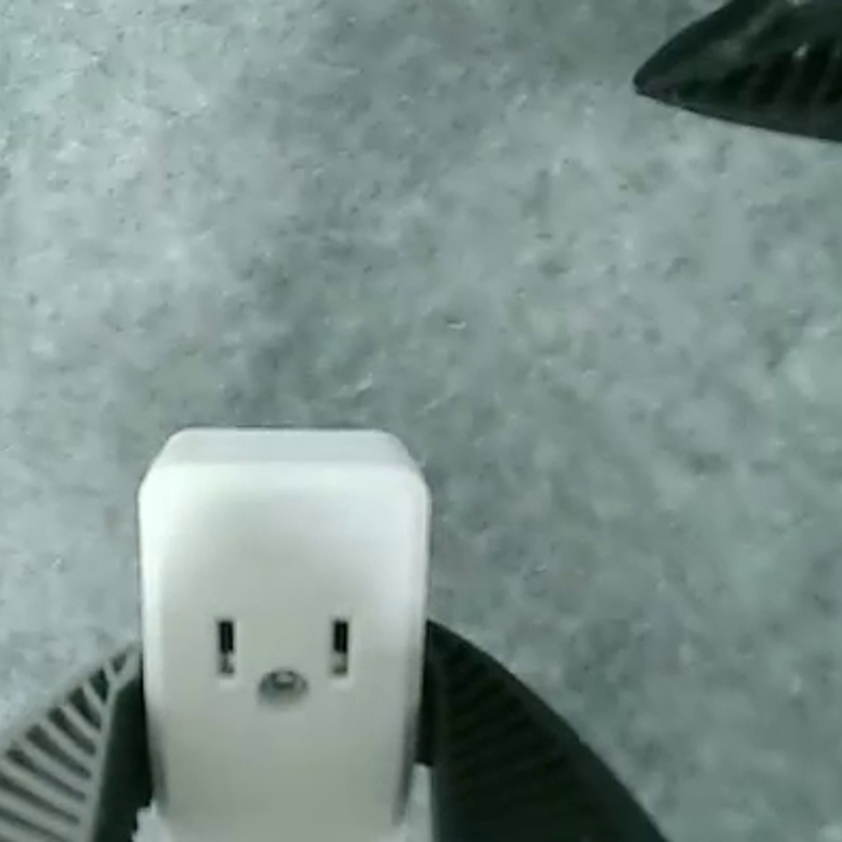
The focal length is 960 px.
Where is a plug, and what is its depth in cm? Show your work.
Position in the image: (285, 539)
Opposite edges: (144, 679), (419, 679)
Size in pixels = 419 − 144 = 275 px
Real size ≈ 3.0 cm
Depth = focal length × real size / size in pixels = 960 × 3.0 / 275 = 10.5 cm
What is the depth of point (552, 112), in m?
0.161
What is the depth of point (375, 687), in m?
0.106
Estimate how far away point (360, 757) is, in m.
0.109
